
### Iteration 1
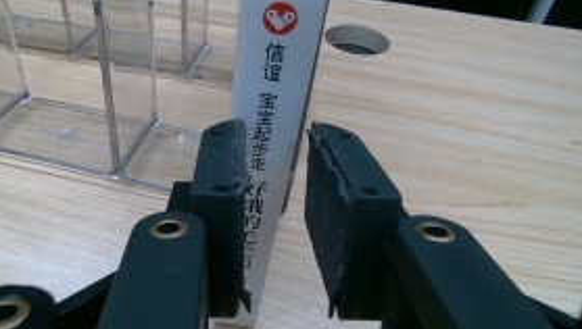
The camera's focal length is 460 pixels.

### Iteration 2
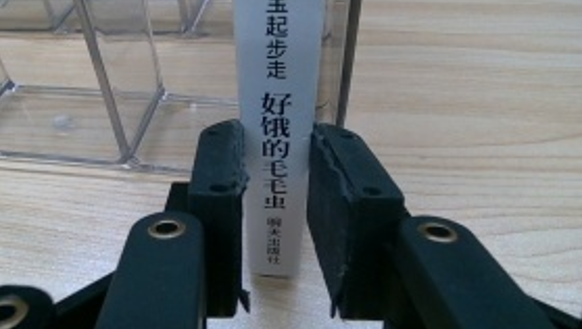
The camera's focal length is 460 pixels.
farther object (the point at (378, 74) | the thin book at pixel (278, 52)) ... The point at (378, 74)
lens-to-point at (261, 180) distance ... 110 millimetres
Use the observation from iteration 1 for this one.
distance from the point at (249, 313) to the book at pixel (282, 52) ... 106 millimetres
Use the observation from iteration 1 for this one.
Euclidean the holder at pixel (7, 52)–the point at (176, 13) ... 160 millimetres
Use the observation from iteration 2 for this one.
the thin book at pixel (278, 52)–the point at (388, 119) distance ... 125 millimetres
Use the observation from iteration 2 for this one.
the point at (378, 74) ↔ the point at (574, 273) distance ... 115 millimetres
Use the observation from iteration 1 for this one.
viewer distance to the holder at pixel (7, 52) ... 220 millimetres
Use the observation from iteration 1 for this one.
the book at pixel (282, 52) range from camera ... 89 millimetres
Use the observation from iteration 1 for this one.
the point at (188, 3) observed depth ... 274 millimetres
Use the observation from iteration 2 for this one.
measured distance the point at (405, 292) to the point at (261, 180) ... 46 millimetres
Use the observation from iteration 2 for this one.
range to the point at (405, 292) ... 74 millimetres
